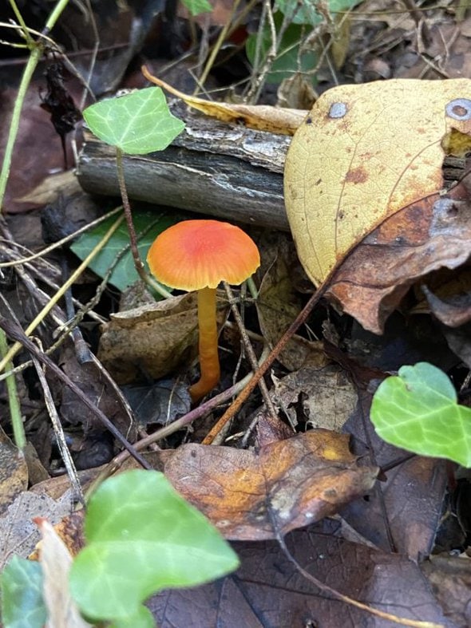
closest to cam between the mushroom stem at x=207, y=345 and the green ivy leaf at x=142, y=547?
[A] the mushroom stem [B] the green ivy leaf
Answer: B
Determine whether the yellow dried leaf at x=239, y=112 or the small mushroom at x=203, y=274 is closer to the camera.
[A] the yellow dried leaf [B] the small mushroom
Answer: B
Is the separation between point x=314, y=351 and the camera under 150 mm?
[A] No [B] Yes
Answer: A
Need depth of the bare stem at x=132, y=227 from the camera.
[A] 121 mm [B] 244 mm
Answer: B
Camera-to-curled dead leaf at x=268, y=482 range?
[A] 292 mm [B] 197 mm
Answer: B
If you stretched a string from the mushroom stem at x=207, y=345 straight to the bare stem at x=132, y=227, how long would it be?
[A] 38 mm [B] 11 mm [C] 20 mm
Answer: A
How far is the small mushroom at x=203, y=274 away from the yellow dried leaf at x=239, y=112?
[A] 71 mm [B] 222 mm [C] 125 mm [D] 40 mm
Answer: A
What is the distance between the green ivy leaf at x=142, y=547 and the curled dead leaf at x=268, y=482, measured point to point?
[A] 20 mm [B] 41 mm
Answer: B
